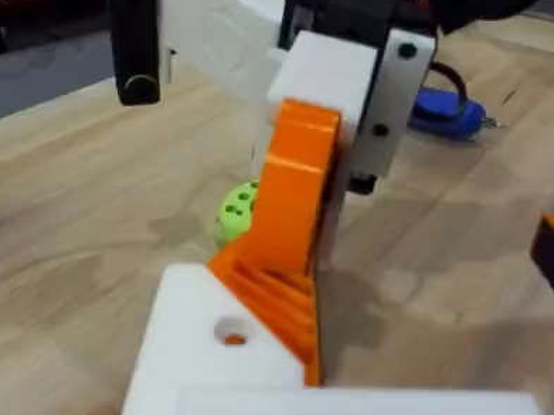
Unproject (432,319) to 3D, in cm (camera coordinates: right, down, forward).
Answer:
(11.2, 8.0, 36.4)

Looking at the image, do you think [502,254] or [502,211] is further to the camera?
[502,211]

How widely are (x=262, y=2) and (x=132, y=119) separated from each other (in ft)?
1.27

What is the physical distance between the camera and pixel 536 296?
1.245 feet

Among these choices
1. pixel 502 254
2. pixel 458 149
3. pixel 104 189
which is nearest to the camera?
pixel 502 254

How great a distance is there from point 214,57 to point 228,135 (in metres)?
0.30

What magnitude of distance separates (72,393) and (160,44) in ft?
0.72

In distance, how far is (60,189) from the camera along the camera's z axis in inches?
19.32

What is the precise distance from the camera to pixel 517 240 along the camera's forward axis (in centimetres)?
43.0

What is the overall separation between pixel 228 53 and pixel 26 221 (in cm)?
28.4

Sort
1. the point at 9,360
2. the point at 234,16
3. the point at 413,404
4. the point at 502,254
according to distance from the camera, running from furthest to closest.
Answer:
the point at 502,254
the point at 9,360
the point at 234,16
the point at 413,404

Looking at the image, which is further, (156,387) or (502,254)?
(502,254)

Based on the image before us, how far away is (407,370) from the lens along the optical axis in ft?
1.09

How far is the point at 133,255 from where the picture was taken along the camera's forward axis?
0.42 metres

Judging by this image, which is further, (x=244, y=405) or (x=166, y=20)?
(x=166, y=20)

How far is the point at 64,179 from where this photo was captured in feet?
1.65

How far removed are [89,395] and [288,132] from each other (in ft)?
0.80

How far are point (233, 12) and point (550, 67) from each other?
0.63 m

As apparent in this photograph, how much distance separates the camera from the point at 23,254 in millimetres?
421

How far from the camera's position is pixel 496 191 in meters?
0.48

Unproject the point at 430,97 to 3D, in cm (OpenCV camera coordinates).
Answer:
(16.5, -11.9, 54.8)

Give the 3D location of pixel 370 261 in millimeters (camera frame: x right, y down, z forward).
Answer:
(75, 43, 411)

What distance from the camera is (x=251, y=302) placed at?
0.387ft
